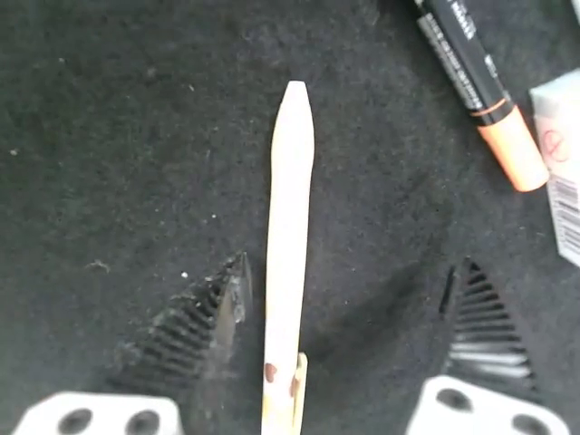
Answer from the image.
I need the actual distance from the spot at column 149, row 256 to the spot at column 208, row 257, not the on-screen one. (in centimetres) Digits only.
1.7
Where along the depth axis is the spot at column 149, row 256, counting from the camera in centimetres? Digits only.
12.2
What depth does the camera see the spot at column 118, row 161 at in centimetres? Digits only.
11.1
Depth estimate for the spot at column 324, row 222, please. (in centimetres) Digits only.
12.7
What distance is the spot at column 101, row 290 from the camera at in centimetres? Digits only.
12.3
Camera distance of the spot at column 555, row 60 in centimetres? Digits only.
12.0
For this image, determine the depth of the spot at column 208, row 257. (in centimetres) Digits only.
12.5
